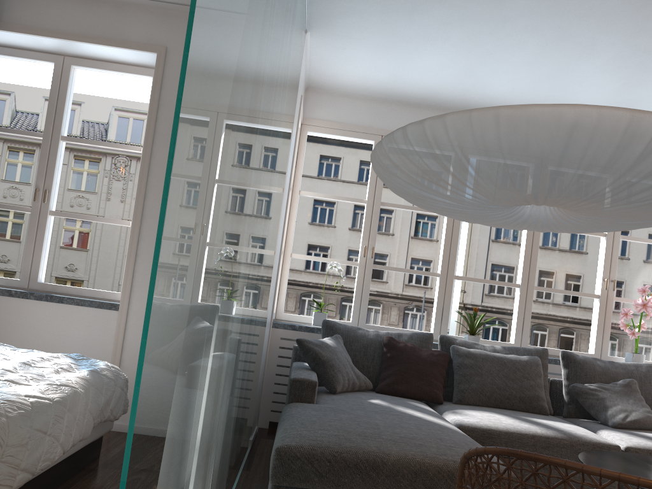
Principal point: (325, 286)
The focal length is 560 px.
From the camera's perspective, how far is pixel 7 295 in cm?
363

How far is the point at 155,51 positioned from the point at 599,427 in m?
3.79

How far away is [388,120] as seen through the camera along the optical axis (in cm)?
476

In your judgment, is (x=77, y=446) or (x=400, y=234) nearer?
(x=77, y=446)

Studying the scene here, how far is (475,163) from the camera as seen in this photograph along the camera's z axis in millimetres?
1941

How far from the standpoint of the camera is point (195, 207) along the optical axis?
1.05 metres

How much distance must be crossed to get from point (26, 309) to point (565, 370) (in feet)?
12.3

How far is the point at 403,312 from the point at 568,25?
55696mm

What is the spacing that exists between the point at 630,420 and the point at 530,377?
0.65 meters

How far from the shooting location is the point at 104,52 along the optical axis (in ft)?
12.6

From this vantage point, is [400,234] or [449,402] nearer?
[449,402]

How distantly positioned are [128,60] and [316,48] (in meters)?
1.31

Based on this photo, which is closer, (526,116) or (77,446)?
(526,116)

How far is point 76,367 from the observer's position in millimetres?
2659

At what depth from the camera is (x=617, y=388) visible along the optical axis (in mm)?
3921

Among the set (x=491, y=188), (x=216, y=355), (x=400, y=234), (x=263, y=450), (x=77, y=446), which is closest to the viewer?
(x=216, y=355)

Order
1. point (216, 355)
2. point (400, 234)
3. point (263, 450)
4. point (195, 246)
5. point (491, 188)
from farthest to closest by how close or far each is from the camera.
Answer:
point (400, 234) > point (263, 450) > point (491, 188) > point (216, 355) > point (195, 246)

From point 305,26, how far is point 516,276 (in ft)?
171

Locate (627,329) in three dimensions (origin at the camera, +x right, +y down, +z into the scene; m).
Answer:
(2.51, 0.36, 4.69)

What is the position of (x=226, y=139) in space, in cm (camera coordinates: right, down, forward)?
(-23, -34, 128)

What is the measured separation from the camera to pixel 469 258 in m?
54.5

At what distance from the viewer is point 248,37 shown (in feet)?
4.61

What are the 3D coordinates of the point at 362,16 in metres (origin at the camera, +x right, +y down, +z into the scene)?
(0.23, -1.68, 3.51)
